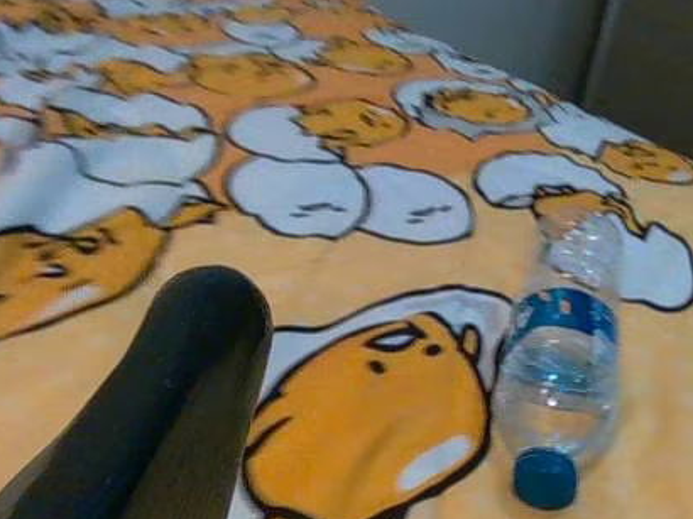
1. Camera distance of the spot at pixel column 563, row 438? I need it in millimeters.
309
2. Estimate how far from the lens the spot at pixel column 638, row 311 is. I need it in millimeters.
431
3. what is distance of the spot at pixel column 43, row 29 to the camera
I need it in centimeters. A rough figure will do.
88
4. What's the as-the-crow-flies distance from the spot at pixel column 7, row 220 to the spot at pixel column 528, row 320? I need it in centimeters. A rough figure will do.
33
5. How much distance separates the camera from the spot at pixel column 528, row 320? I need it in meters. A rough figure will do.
0.36
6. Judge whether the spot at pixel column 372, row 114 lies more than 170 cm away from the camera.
no
